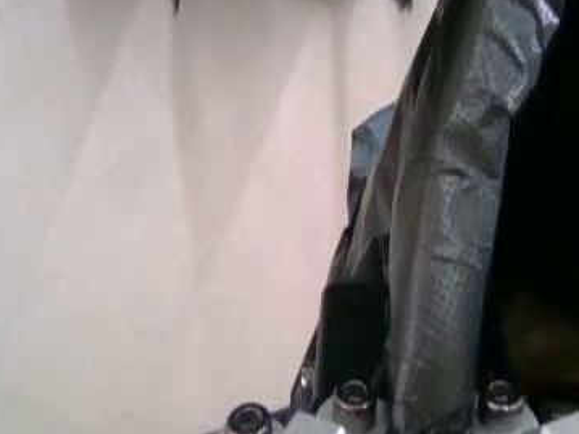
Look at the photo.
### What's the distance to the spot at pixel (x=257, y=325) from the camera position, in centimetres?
51.5 centimetres

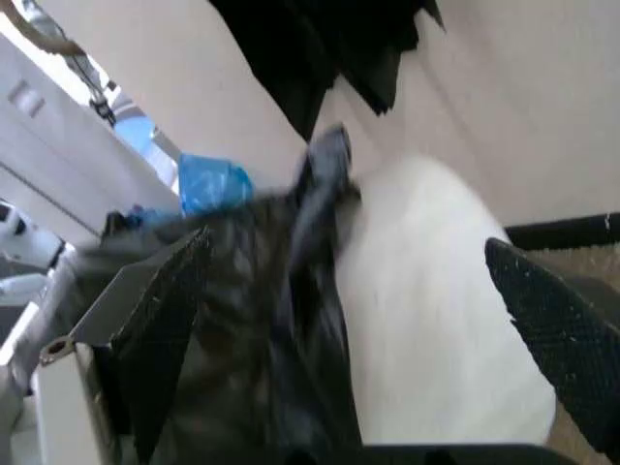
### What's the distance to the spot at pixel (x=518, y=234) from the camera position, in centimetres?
56.5 centimetres

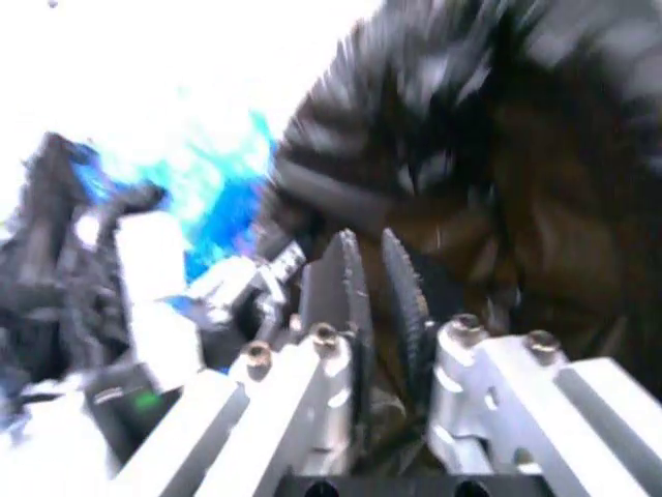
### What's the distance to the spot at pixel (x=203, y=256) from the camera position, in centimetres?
60.8 centimetres

